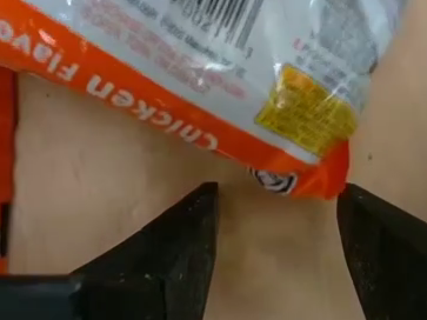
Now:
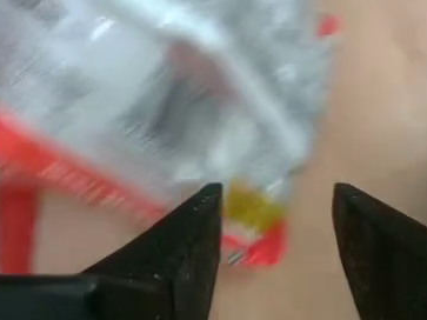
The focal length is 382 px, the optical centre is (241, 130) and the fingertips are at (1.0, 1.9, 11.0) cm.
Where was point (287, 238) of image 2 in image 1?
[352, 156]
